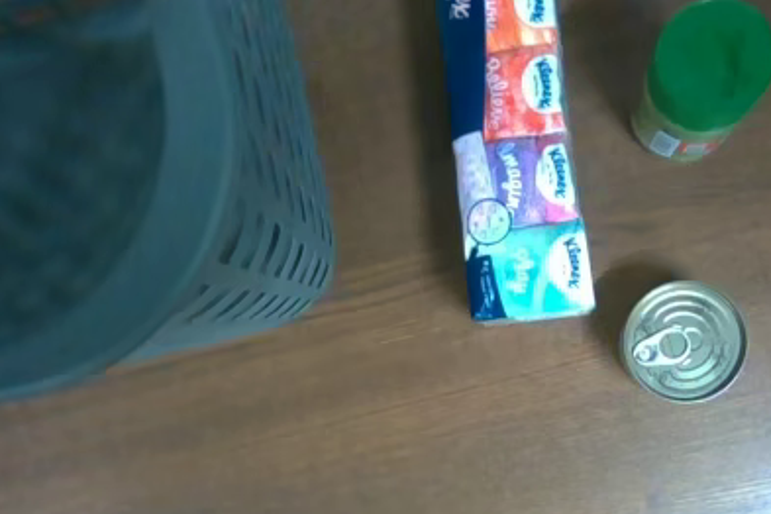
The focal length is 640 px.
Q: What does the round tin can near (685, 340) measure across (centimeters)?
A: I'd put it at 7.6 cm.
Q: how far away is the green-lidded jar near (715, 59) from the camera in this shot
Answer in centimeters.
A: The depth is 34.6 cm.
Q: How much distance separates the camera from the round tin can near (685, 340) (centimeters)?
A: 39.6 cm from the camera.
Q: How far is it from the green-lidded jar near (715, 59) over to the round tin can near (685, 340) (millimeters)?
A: About 161 mm, straight-line.
